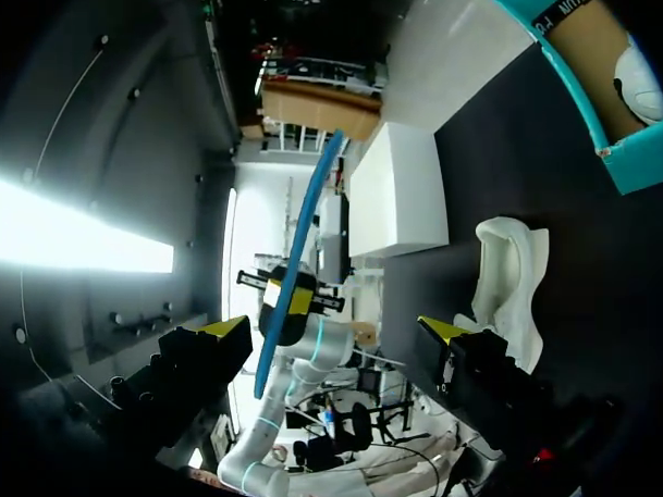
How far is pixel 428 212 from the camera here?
478 millimetres

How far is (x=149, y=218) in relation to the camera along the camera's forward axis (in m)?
2.720

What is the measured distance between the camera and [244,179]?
4799 millimetres

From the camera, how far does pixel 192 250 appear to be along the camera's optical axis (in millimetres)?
4374

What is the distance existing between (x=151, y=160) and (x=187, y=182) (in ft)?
4.527

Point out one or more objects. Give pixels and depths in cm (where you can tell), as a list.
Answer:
- open shoebox [638,157]
- insole [301,234]: 17.4 cm

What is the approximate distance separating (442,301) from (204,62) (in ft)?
12.851

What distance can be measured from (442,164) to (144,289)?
3.829 m

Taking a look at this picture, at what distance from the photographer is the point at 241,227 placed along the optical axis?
186.31 inches

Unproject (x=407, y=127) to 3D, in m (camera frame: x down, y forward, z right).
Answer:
(-0.302, 0.500, 0.192)

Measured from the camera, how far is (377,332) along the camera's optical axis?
277.0 centimetres

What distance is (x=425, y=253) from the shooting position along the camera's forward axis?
0.587 meters

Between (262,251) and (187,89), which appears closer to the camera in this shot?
(187,89)

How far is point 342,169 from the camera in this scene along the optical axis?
517.5cm

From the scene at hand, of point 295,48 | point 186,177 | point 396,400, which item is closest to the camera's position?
point 396,400

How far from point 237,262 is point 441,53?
16.177 ft

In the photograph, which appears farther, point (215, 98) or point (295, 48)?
point (215, 98)

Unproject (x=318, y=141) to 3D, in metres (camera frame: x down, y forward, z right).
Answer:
(-2.312, 4.631, -0.289)
